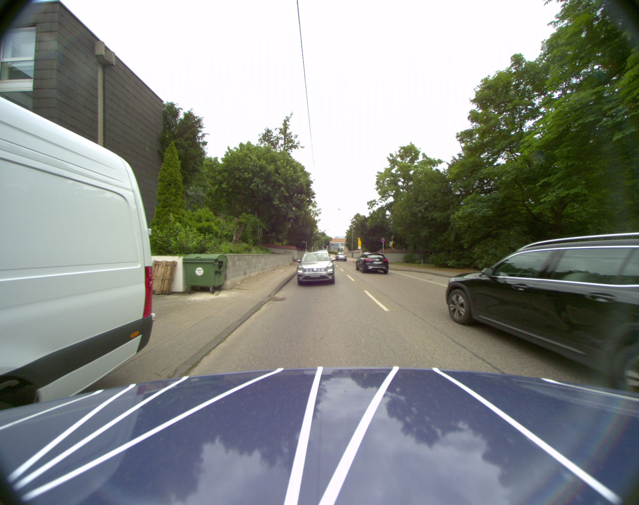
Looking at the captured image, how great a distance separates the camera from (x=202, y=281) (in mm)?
8028

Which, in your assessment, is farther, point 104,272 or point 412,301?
point 412,301

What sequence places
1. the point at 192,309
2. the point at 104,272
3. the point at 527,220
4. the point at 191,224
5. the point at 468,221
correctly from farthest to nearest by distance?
the point at 527,220 > the point at 468,221 > the point at 191,224 > the point at 192,309 > the point at 104,272

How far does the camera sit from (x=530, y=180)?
11413mm

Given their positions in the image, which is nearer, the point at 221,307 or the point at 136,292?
the point at 136,292

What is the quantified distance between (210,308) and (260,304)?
4.75ft

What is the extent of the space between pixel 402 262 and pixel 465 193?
1354cm

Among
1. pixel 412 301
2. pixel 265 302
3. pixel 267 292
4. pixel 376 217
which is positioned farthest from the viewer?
pixel 376 217

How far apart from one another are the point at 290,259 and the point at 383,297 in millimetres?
20580

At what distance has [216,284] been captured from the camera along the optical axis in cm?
823

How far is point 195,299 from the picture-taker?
25.9 ft

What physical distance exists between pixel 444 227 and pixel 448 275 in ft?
28.5

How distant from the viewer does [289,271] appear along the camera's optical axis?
17.7 metres

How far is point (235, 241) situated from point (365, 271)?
10.0 m

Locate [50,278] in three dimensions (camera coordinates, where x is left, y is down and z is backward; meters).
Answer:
(2.03, 0.17, -1.69)

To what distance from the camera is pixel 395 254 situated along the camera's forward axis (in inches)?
1251

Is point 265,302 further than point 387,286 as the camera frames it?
No

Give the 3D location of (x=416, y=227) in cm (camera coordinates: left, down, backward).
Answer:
(-973, -274, -2278)

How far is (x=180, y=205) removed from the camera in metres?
9.53

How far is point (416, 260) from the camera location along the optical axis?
30.3 m

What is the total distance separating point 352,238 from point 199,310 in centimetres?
6387

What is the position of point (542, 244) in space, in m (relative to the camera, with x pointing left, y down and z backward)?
(-16.28, -0.74, -16.48)

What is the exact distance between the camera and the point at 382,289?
31.1 feet
